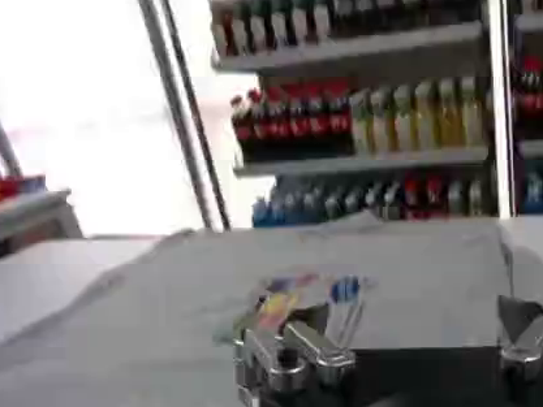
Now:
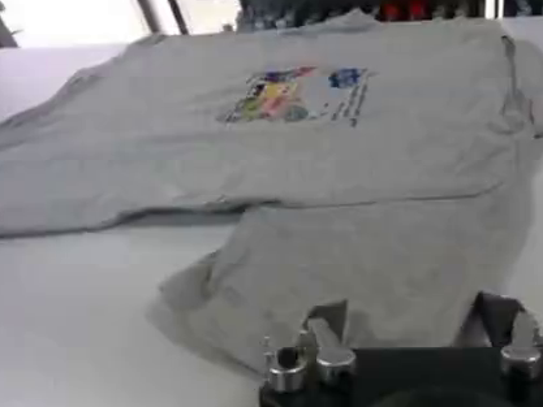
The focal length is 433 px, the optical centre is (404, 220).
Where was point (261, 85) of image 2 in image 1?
[262, 296]
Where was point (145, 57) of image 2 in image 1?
[170, 254]
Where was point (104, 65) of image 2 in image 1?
[129, 264]
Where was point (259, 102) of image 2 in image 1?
[258, 318]
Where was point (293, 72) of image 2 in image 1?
[297, 280]
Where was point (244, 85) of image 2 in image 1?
[250, 294]
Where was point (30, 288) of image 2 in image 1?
out of view
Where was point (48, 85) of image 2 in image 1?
[79, 284]
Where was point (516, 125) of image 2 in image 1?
hidden
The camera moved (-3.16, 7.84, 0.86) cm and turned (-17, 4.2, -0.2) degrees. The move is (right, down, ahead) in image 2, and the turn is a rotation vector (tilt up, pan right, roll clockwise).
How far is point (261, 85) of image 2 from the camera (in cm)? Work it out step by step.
Same point in image 1: (262, 296)
Lens distortion: small
Corrected for the turn = (262, 296) rotated by (17, -4.2, 0.2) degrees = (227, 166)
Disparity in y = 166 - 85 = 81 px
Pixels from centre = 166 - 220 = -54 px
Depth = (focal length · move down - pixels from centre · move ahead) / disparity = (433 · 7.84 - (-54) · 0.86) / 81 = (3394.72 - (-46.44)) / 81 = 3441.16 / 81 = 42.5 cm
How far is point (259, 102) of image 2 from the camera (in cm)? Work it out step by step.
Same point in image 1: (258, 318)
Lens distortion: small
Corrected for the turn = (258, 318) rotated by (17, -4.2, 0.2) degrees = (225, 188)
Disparity in y = 188 - 102 = 86 px
Pixels from centre = 188 - 220 = -32 px
Depth = (focal length · move down - pixels from centre · move ahead) / disparity = (433 · 7.84 - (-32) · 0.86) / 86 = (3394.72 - (-27.52)) / 86 = 3422.24 / 86 = 39.8 cm
